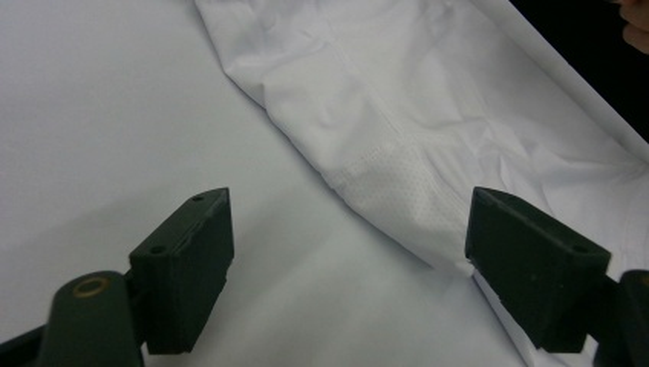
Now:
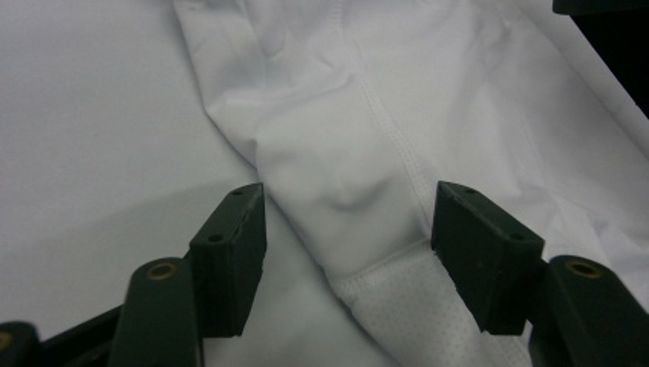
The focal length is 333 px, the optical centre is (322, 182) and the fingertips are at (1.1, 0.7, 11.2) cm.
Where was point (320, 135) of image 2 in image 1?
[309, 78]
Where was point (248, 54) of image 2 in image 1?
[251, 29]
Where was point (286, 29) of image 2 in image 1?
[276, 12]
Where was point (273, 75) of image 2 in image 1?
[269, 44]
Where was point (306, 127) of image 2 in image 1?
[299, 73]
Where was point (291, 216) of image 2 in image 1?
[292, 136]
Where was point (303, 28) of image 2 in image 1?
[288, 11]
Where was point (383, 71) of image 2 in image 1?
[353, 37]
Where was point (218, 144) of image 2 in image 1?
[235, 94]
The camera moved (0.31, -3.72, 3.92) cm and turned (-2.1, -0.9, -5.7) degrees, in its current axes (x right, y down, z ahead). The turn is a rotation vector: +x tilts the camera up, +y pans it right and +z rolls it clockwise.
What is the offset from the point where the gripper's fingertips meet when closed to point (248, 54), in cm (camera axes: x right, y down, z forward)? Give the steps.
In image 1: (251, 29)
Lens distortion: small
Corrected for the turn = (251, 29) rotated by (2.1, 0.9, 5.7) degrees = (272, 8)
Shift in y = 8 − 54 = -46 px
Pixels from centre = 8 − 182 = -174 px
Depth = (focal length × move down − pixels from centre × move ahead) ÷ shift = (333 × (-3.72) − (-174) × 3.92) ÷ (-46) = (-1238.76 − (-682.08)) ÷ (-46) = -556.68 ÷ (-46) = 12.1 cm
Right of the camera = (x − centre x) × depth ÷ focal length = (248 − 322) × 12.1 ÷ 333 = -2.7 cm
Down from the camera = (y − centre y) × depth ÷ focal length = (54 − 182) × 12.1 ÷ 333 = -4.7 cm
Offset = (right, down, depth) − fingertips = (-2.7, -4.7, 12.1) − (1.1, 0.7, 11.2) = (-3.8, -5.4, 0.9) cm
Between the fingers? no
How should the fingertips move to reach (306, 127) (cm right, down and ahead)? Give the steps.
In image 1: (299, 73)
Lens distortion: small
Corrected for the turn = (299, 73) rotated by (2.1, 0.9, 5.7) degrees = (316, 58)
Shift in y = 58 − 127 = -69 px
Pixels from centre = 58 − 182 = -124 px
Depth = (focal length × move down − pixels from centre × move ahead) ÷ shift = (333 × (-3.72) − (-124) × 3.92) ÷ (-69) = (-1238.76 − (-486.08)) ÷ (-69) = -752.68 ÷ (-69) = 10.9 cm
Right of the camera = (x − centre x) × depth ÷ focal length = (306 − 322) × 10.9 ÷ 333 = -0.5 cm
Down from the camera = (y − centre y) × depth ÷ focal length = (127 − 182) × 10.9 ÷ 333 = -1.8 cm
Offset = (right, down, depth) − fingertips = (-0.5, -1.8, 10.9) − (1.1, 0.7, 11.2) = (-1.6, -2.5, -0.3) cm
Between the fingers? no
